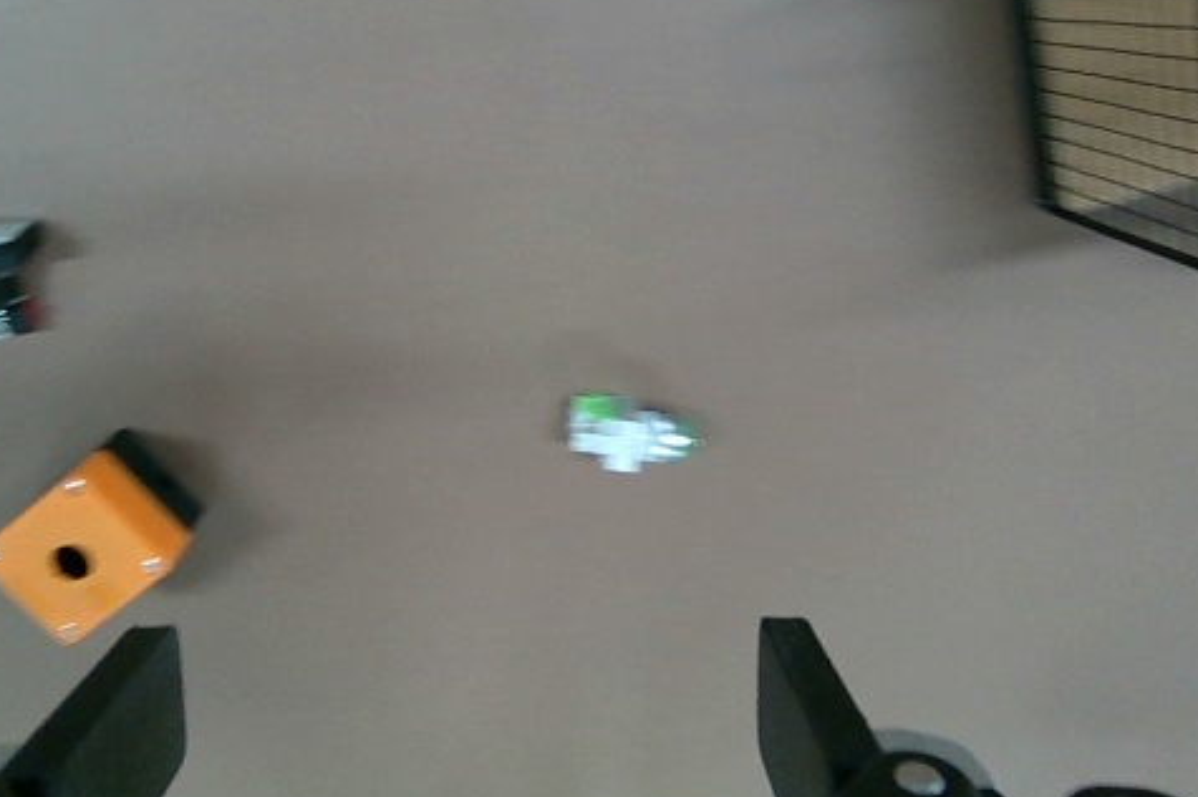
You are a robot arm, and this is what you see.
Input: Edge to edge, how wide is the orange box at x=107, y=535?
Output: ~7.1 cm
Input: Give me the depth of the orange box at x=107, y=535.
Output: ~50.8 cm
